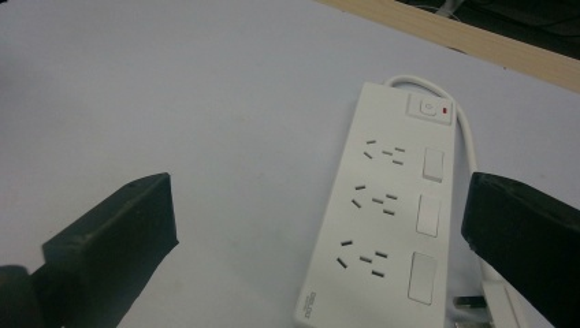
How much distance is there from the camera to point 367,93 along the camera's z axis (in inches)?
10.84

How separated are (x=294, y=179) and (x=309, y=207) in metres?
0.028

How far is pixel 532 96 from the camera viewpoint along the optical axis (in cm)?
29.8

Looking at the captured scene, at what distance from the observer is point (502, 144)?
0.269 metres

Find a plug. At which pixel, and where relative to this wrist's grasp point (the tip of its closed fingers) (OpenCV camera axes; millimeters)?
(472, 304), offset (108, 84, 76)

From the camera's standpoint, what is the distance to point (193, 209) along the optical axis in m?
0.242

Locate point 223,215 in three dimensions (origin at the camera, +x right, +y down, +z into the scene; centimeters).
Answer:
(-5.3, 4.2, 23.9)

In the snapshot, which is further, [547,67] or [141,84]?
[547,67]

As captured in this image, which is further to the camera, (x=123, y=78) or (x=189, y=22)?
(x=189, y=22)

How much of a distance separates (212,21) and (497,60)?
359 millimetres

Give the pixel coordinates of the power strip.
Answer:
(390, 205)

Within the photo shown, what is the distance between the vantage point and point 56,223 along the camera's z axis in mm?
238

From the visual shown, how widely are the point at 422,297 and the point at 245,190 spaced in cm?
14.9

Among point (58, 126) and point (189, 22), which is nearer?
point (58, 126)

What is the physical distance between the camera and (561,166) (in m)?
0.256

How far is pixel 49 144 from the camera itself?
0.921 feet

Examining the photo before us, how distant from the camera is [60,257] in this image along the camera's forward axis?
2.19 inches

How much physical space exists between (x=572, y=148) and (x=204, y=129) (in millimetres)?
337

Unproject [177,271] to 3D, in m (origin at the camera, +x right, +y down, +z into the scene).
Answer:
(-0.082, 0.079, 0.216)
